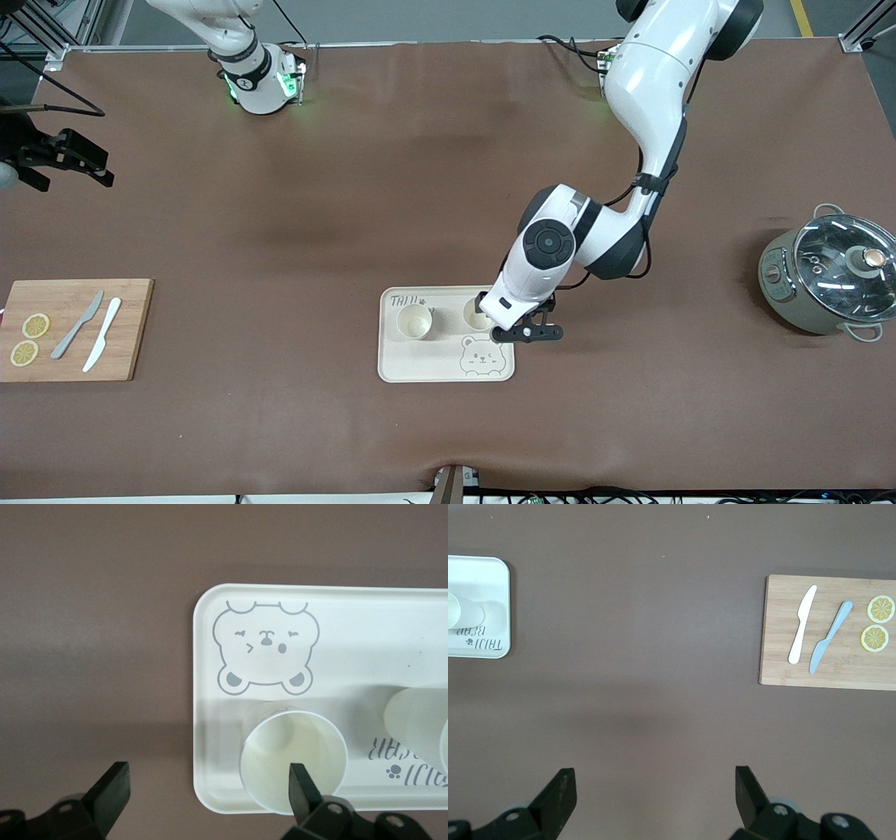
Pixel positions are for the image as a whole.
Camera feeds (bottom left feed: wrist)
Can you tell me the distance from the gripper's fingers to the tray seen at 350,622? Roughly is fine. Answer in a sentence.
Distance from the claw tips to the tray seen at 350,622 is estimated at 8 inches.
